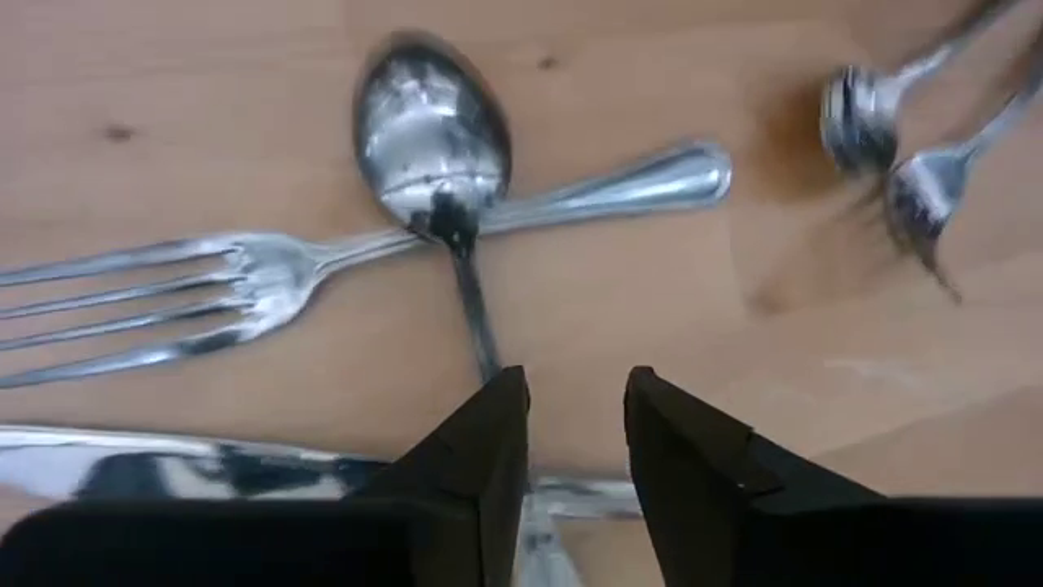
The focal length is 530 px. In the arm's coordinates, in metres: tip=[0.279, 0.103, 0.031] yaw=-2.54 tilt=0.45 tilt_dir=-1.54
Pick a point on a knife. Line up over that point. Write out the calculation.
Knife: at (149, 475)
Where the gripper would land: (528, 371)
Error right in the picture ≈ -0.092 m
Error up in the picture ≈ -0.021 m
Picture right, in the arm's axes = (cos(yaw), sin(yaw)) = (cos(-2.54), sin(-2.54)) = (-0.824, -0.566)
Picture up, in the arm's axes = (-sin(yaw), cos(yaw)) = (0.566, -0.824)
Move = error right × picture right + error up × picture up = -0.092 × (-0.824, -0.566) + (-0.021) × (0.566, -0.824) = (0.064, 0.069) m
Target = tip + move = (0.279, 0.103) + (0.064, 0.069) = (0.343, 0.172) m
Length of the move = √(0.064² + 0.069²) = 0.094 m
Already lined up (within 0.02 m)? 0.094 ≥ 0.02, so no
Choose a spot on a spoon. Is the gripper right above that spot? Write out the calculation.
Spoon: at (437, 150)
Where the gripper would land: (528, 371)
Error right in the picture ≈ -0.025 m
Error up in the picture ≈ 0.059 m
Picture right, in the arm's axes = (cos(yaw), sin(yaw)) = (cos(-2.54), sin(-2.54)) = (-0.824, -0.566)
Picture up, in the arm's axes = (-sin(yaw), cos(yaw)) = (0.566, -0.824)
Move = error right × picture right + error up × picture up = -0.025 × (-0.824, -0.566) + 0.059 × (0.566, -0.824) = (0.054, -0.034) m
Target = tip + move = (0.279, 0.103) + (0.054, -0.034) = (0.333, 0.069) m
Length of the move = √(0.054² + (-0.034)²) = 0.064 m
Lined up (within 0.02 m)? 0.064 ≥ 0.02, so no
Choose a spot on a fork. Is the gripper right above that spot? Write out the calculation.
Fork: at (246, 282)
Where the gripper would land: (528, 371)
Error right in the picture ≈ -0.071 m
Error up in the picture ≈ 0.024 m
Picture right, in the arm's axes = (cos(yaw), sin(yaw)) = (cos(-2.54), sin(-2.54)) = (-0.824, -0.566)
Picture up, in the arm's axes = (-sin(yaw), cos(yaw)) = (0.566, -0.824)
Move = error right × picture right + error up × picture up = -0.071 × (-0.824, -0.566) + 0.024 × (0.566, -0.824) = (0.072, 0.020) m
Target = tip + move = (0.279, 0.103) + (0.072, 0.020) = (0.351, 0.123) m
Length of the move = √(0.072² + 0.020²) = 0.075 m
Lined up (within 0.02 m)? 0.075 ≥ 0.02, so no
